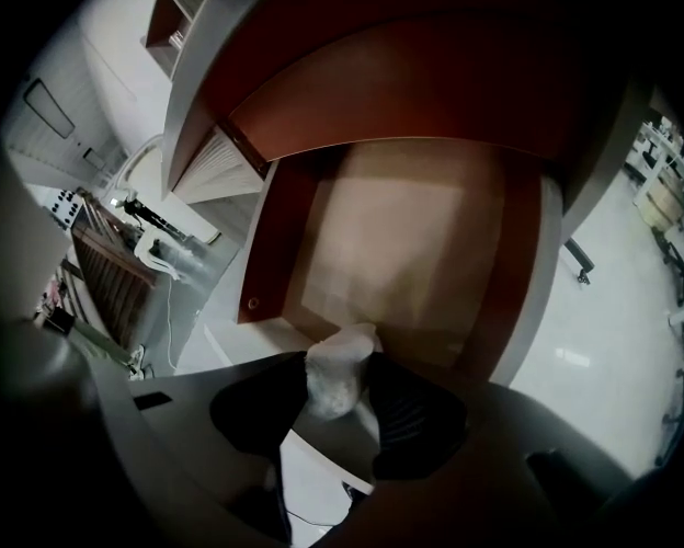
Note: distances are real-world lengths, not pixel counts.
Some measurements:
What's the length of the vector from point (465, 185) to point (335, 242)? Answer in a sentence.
It comes to 0.119 meters.
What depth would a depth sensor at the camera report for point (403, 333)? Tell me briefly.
Depth: 0.123 meters.
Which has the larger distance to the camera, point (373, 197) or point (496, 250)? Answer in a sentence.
That would be point (373, 197).
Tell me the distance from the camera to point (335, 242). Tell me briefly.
Estimated at 0.154 meters.
